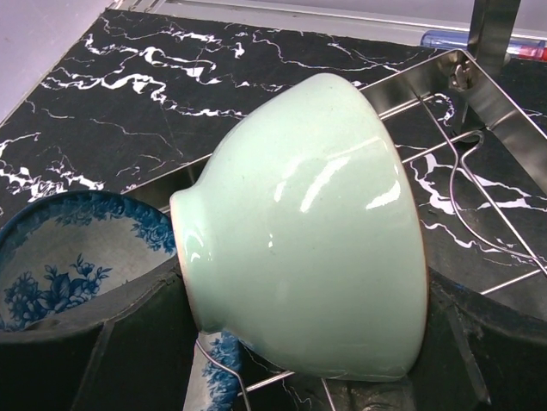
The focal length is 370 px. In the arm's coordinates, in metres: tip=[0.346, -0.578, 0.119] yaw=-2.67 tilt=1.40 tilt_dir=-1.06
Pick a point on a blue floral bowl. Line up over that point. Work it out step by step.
Blue floral bowl: pixel (88, 239)
Spot straight below the gripper: (299, 254)
Gap right in the picture ≈ -0.104 m
Gap up in the picture ≈ 0.017 m
Picture right, in the arm's axes = (cos(yaw), sin(yaw)) = (cos(-2.67), sin(-2.67)) = (-0.891, -0.454)
Picture up, in the arm's axes = (-sin(yaw), cos(yaw)) = (0.454, -0.891)
Move = gap right × picture right + gap up × picture up = -0.104 × (-0.891, -0.454) + 0.017 × (0.454, -0.891) = (0.100, 0.032) m
Target = tip + move = (0.346, -0.578) + (0.100, 0.032) = (0.446, -0.546) m
Distance to move = √(0.100² + 0.032²) = 0.105 m
Lined up before the move (within 0.02 m)? 0.105 ≥ 0.02, so no
